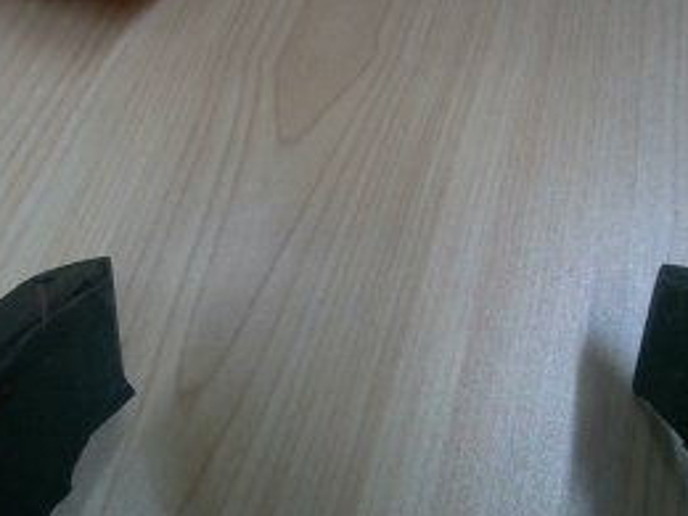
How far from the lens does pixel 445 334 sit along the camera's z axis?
0.351 feet

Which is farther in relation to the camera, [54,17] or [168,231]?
[54,17]

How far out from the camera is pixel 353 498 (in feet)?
0.311

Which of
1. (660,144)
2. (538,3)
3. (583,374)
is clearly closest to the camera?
(583,374)

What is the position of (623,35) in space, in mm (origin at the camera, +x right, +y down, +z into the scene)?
(66, -52, 138)

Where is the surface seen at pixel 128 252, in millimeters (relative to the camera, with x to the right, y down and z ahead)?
(-45, -1, 119)

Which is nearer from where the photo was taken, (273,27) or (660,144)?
(660,144)

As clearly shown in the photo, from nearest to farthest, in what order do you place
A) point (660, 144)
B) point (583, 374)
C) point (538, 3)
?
1. point (583, 374)
2. point (660, 144)
3. point (538, 3)

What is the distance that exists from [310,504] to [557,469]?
4.1cm

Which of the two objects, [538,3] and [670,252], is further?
[538,3]

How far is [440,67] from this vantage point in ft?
0.448

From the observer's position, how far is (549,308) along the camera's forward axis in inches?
4.25

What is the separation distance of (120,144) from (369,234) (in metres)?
0.063

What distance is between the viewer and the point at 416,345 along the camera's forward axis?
0.106 meters

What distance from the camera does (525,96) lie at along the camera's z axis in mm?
131

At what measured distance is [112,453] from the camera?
0.100m

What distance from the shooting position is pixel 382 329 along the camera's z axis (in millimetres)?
108

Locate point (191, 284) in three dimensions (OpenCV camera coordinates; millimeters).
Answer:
(-31, 5, 115)

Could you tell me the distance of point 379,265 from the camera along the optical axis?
0.114m

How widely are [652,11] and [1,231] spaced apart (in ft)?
0.524

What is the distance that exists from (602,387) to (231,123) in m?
0.095

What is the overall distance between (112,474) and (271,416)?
0.097 feet

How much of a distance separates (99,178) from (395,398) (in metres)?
0.082
